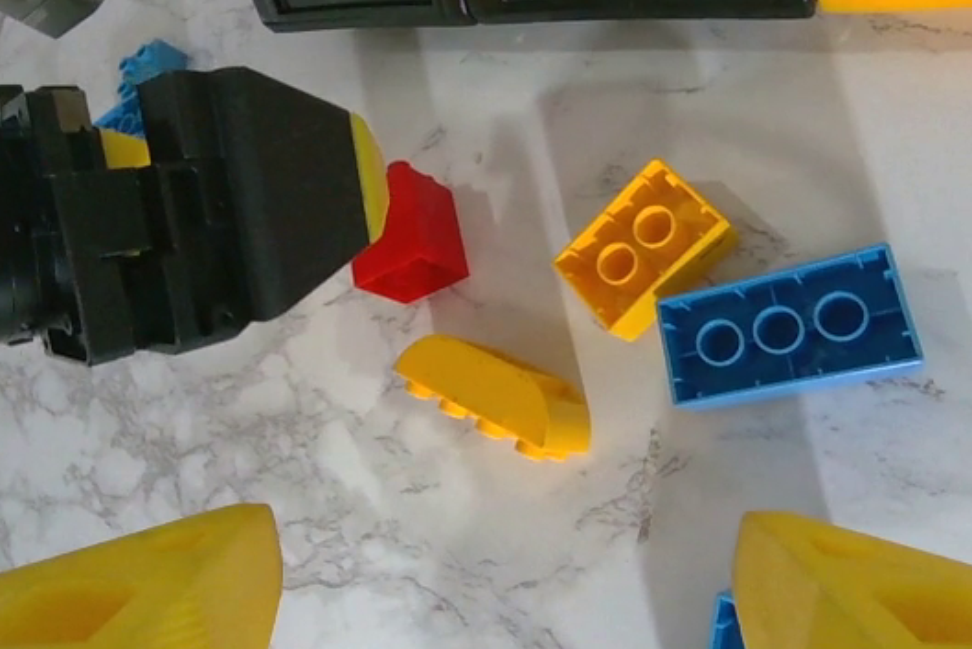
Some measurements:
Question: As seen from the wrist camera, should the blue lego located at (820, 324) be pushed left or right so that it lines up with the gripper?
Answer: Left.

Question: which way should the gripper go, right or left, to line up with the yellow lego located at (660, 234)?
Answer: Right.

